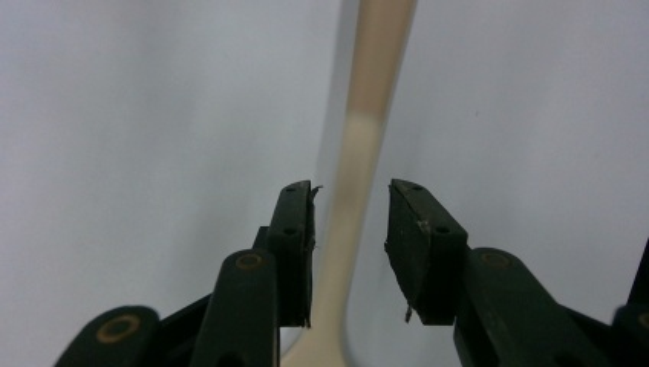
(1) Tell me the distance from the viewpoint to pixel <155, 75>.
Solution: 14.7 cm
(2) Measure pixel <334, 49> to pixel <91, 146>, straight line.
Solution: 11.8 cm
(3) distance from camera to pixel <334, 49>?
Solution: 14.7 cm
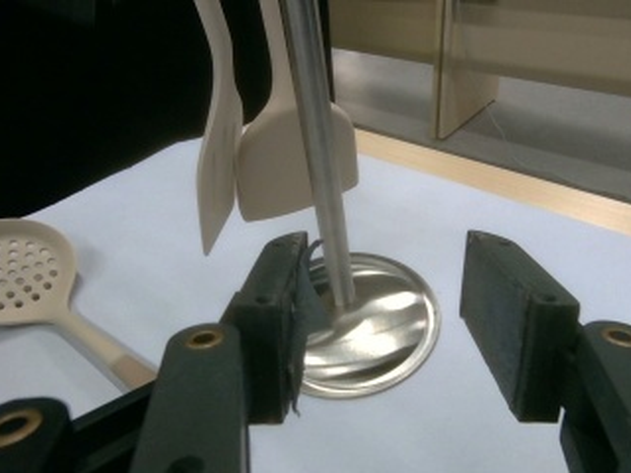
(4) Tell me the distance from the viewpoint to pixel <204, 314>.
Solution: 36.7 cm
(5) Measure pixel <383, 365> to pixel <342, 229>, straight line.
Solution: 10.2 cm
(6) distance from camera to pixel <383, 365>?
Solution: 30.2 cm
